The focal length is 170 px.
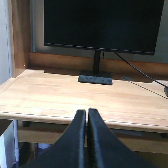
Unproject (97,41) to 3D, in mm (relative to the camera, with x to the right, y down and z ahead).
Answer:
(67, -210, 842)

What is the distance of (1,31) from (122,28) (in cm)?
56.5

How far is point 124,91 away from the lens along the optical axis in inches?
31.16

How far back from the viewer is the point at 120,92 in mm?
768

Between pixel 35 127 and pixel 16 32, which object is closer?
pixel 35 127

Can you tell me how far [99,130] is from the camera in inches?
3.49

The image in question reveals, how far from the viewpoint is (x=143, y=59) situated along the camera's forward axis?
3.477 feet

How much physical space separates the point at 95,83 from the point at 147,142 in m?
0.363

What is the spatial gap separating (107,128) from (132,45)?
2.680ft

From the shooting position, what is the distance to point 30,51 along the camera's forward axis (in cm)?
101.6

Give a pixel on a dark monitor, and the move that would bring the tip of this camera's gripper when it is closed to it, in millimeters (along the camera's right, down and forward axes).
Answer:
(103, 24), offset (89, -307, 693)

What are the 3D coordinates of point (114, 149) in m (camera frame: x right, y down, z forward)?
(0.012, 0.027, 0.072)

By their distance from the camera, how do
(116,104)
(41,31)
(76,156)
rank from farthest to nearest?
(41,31), (116,104), (76,156)

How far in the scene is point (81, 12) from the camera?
0.795 metres

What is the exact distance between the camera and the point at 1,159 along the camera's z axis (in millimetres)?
1027

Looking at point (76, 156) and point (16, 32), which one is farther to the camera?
point (16, 32)

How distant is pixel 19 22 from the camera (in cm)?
80.3

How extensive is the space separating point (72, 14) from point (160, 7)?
408 mm
